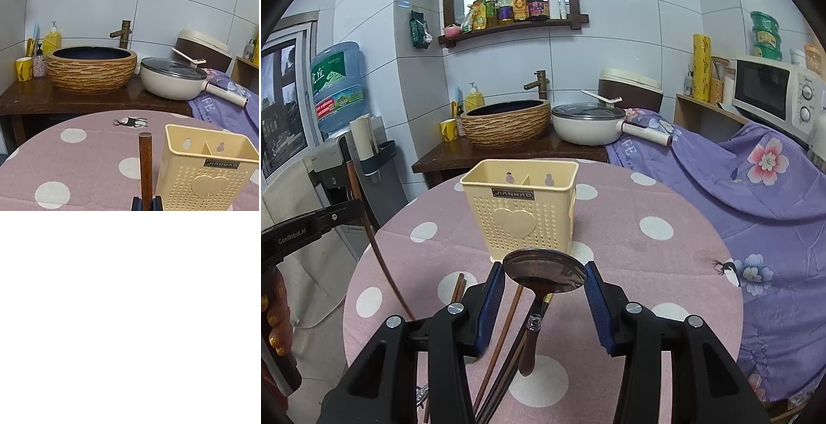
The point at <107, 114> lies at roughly 25.5 in from the camera.
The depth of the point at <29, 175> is 14.7 in.
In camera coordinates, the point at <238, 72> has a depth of 48.6 in.
